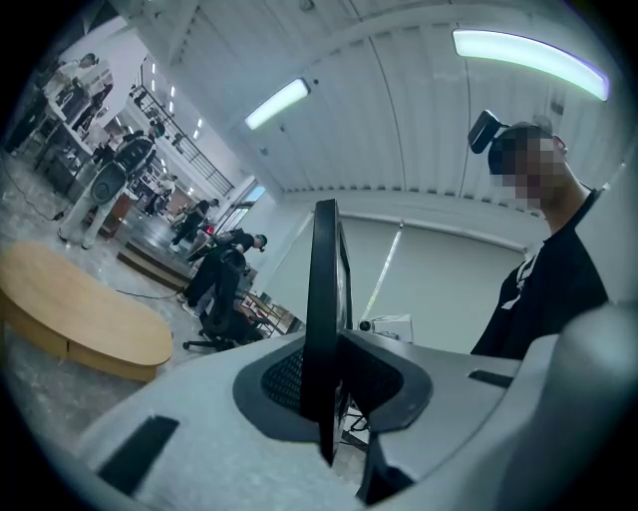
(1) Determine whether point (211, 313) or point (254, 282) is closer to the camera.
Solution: point (211, 313)
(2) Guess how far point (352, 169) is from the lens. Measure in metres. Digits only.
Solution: 2.12
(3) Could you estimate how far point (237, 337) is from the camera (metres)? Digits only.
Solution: 1.22
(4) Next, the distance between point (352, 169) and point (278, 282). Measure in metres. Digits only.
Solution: 2.29
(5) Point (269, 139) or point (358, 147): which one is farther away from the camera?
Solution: point (269, 139)
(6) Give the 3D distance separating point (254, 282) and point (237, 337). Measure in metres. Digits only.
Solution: 1.53
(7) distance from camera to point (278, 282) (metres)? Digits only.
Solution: 2.66
